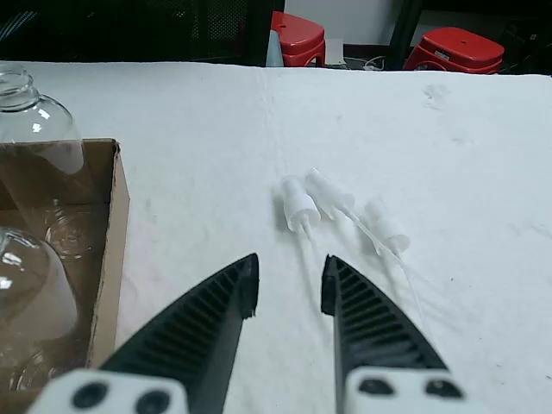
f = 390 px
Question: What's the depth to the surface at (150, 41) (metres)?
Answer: 0.614 metres

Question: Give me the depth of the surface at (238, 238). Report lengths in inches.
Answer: 11.9 inches

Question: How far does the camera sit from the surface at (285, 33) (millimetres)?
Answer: 1236 millimetres

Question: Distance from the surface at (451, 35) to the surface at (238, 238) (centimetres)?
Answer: 137.3 centimetres

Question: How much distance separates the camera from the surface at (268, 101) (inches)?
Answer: 17.5 inches

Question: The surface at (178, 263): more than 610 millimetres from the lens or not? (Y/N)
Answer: N

